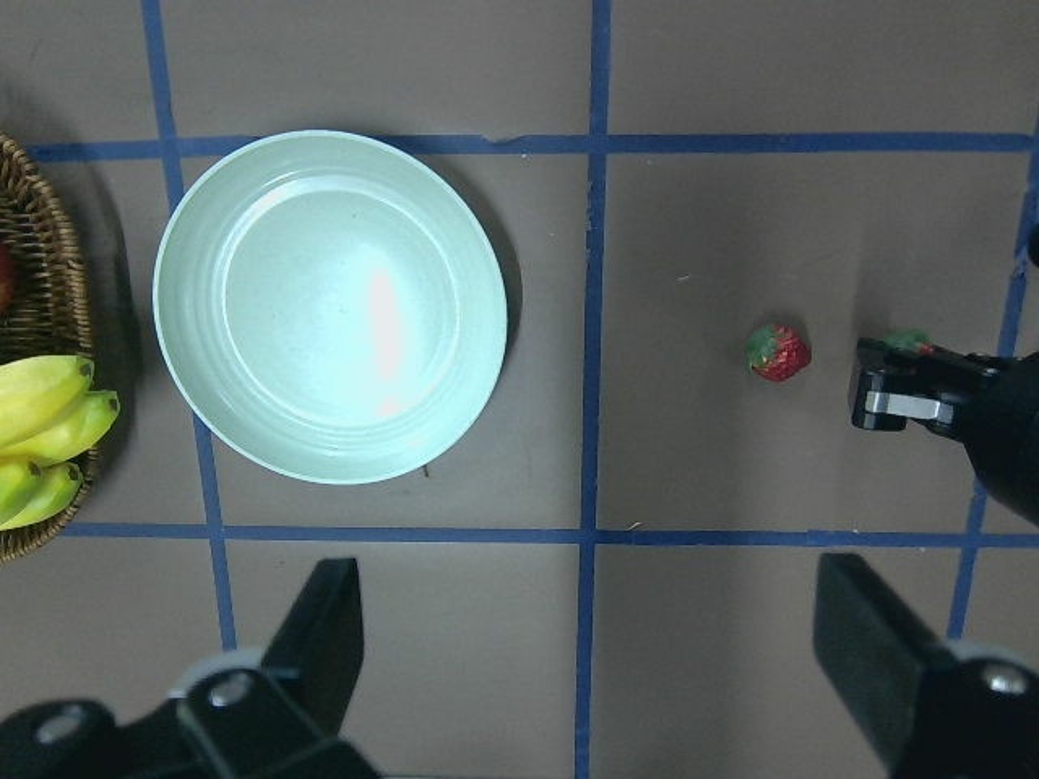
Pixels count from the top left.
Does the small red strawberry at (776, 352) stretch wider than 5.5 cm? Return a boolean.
False
